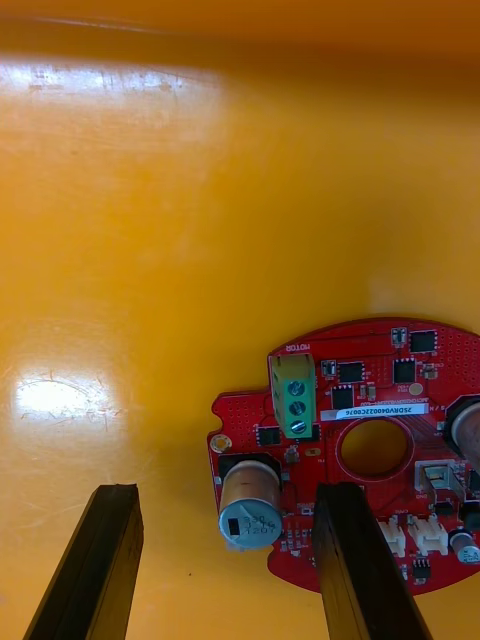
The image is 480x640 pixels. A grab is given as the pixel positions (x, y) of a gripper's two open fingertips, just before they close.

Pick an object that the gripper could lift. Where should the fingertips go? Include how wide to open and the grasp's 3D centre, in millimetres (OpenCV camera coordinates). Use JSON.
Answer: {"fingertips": [[230, 388], [353, 390]], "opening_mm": 32, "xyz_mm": [16, 21, 104]}

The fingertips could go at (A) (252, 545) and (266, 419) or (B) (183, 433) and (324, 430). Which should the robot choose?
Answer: A

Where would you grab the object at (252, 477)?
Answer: [[184, 482], [318, 489]]

